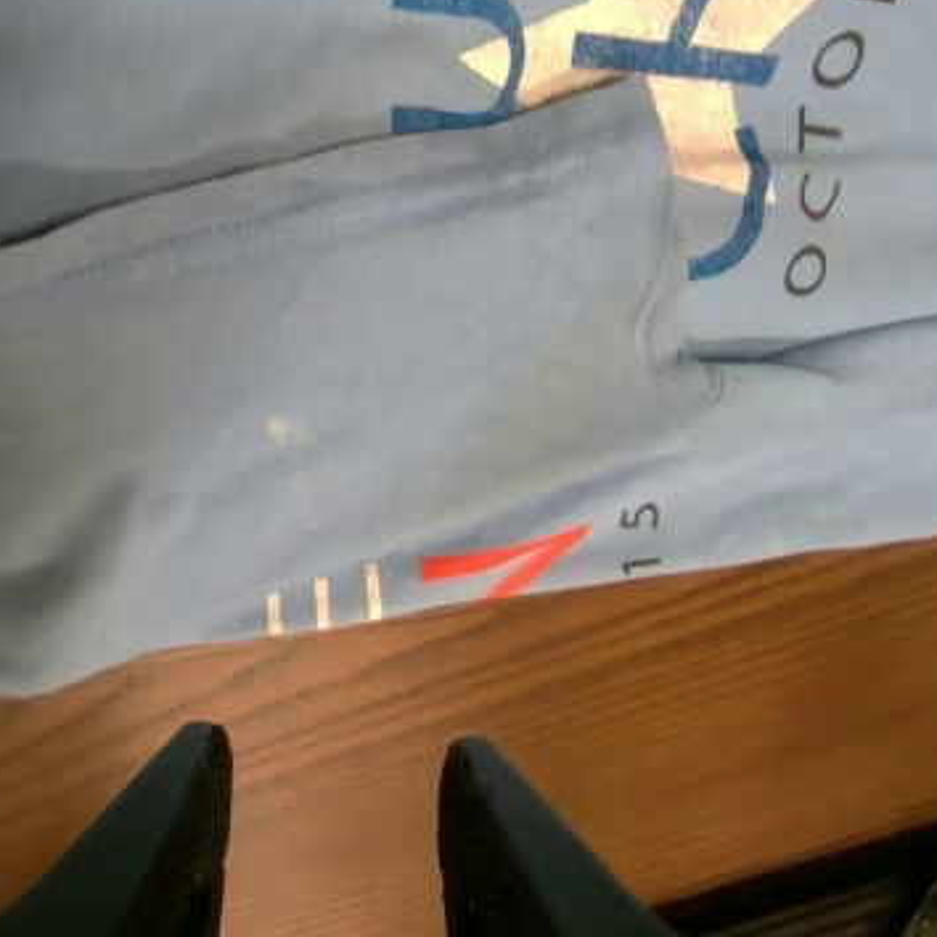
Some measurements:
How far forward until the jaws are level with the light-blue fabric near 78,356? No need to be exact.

12 cm

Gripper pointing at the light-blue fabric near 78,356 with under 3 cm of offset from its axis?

nope

